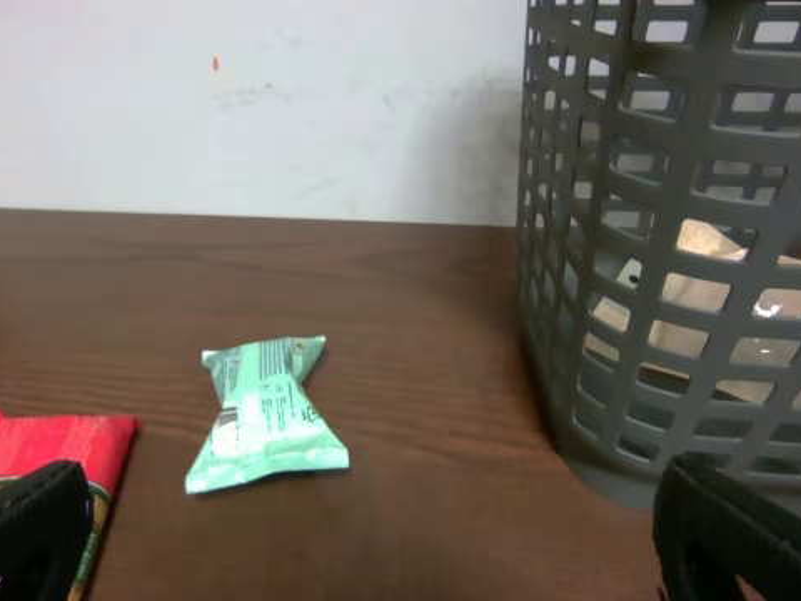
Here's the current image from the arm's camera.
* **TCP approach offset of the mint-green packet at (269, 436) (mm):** 164
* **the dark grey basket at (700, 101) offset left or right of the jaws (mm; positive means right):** 115
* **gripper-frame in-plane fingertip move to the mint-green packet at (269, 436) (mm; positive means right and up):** [-41, -125]
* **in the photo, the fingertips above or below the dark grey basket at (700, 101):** below
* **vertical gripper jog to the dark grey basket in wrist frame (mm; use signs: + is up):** 54
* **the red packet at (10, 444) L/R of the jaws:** left
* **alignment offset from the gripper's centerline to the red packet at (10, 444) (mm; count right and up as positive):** [-185, -131]
